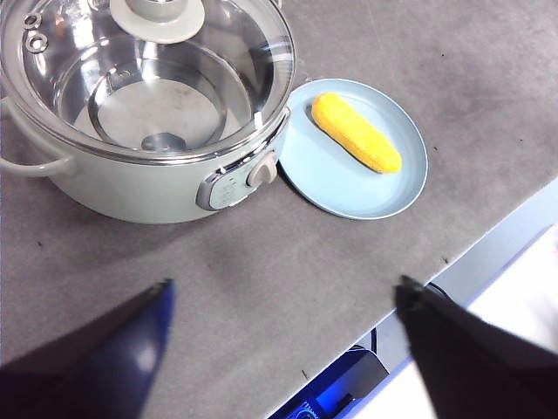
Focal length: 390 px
<question>Quick one: depth of the lid located at column 245, row 52 in millimetres?</question>
<answer>Approx. 408 millimeters</answer>
<question>Of the steamer located at column 132, row 187 and the plate located at column 349, row 187, is the latter farther from the camera? (Y/N)</question>
<answer>Y</answer>
<question>How far from the camera would you say point column 393, row 106 is in millimetres?</question>
<answer>Approx. 527 millimeters</answer>
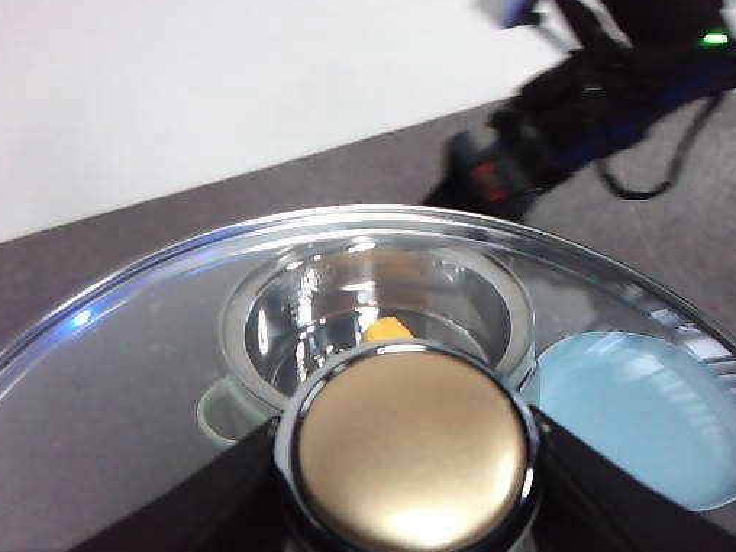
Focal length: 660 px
<question>Quick one: depth of the knob located at column 412, row 455 in millimetres?</question>
<answer>Approx. 96 millimeters</answer>
<question>Of point column 584, row 134 and the plate located at column 651, row 417, is the latter farther from the camera? (Y/N)</question>
<answer>Y</answer>
<question>How far from the camera would you say point column 478, row 39 is in millimetres?</question>
<answer>Approx. 992 millimeters</answer>
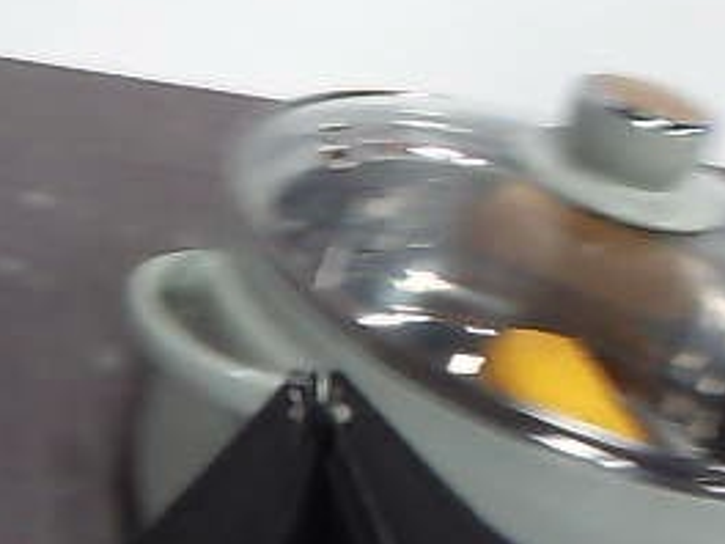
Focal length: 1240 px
<question>Quick one: depth of point column 12, row 20 in millimetres?</question>
<answer>Approx. 794 millimeters</answer>
<question>Of point column 23, row 67 and point column 286, row 270, is the latter farther from the camera? (Y/N)</question>
<answer>N</answer>
<question>How far from the camera would you say point column 536, row 48 is in millimetres?</question>
<answer>Approx. 909 millimeters</answer>
